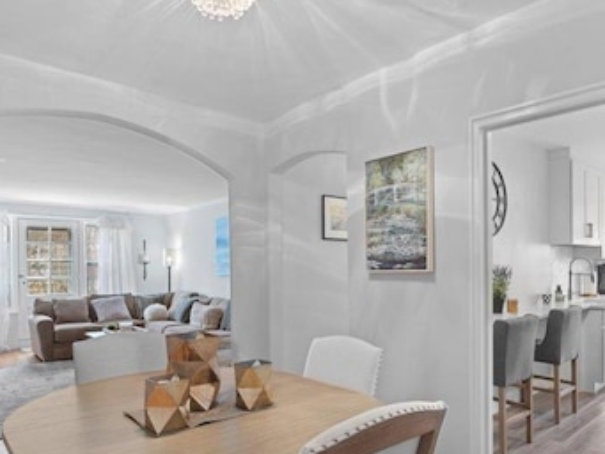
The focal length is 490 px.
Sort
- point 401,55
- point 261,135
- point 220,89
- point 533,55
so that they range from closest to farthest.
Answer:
point 533,55
point 401,55
point 220,89
point 261,135

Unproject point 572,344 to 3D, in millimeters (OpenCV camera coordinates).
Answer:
(2125, 927, 3515)

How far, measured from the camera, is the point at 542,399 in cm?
401

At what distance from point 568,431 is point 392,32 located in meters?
3.00

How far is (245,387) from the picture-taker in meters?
1.75

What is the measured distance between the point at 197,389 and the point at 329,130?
209 cm

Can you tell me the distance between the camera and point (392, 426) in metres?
1.01

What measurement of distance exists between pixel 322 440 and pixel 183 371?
929mm

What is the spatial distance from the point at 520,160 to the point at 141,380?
381 cm

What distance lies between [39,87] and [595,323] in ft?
15.6

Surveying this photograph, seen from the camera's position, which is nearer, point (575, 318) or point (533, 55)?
point (533, 55)

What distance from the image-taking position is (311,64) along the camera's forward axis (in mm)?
2910

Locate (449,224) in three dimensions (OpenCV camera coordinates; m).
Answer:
(0.79, -0.01, 2.49)

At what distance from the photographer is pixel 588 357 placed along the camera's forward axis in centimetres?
423

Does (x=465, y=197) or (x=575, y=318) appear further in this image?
(x=575, y=318)

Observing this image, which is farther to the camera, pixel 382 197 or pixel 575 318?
pixel 575 318

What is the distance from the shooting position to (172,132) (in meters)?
3.56

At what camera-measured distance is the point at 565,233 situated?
4.59 metres

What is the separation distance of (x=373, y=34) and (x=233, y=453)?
2069 mm

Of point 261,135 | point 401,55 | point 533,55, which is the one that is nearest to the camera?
point 533,55

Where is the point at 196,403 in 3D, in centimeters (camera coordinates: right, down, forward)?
(-36, 62, 171)

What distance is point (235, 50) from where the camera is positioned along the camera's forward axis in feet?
9.10

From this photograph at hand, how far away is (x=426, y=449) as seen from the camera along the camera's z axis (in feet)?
3.73
